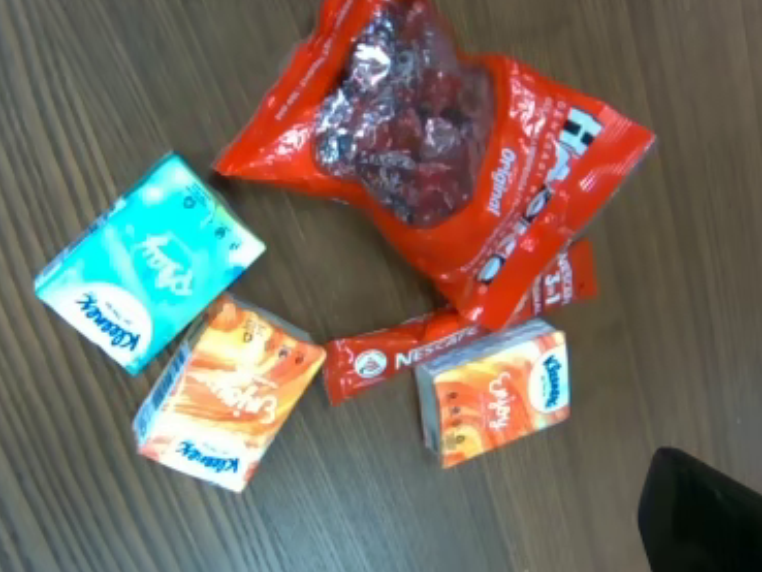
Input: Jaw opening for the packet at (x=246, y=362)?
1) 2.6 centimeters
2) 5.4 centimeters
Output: 2) 5.4 centimeters
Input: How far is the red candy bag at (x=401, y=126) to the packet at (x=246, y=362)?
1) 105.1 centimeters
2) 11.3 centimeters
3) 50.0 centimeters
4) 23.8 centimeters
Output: 2) 11.3 centimeters
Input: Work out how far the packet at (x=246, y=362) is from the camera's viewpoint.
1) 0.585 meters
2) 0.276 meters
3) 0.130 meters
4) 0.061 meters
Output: 2) 0.276 meters
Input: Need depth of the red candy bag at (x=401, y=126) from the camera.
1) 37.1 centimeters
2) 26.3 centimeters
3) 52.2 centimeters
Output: 2) 26.3 centimeters
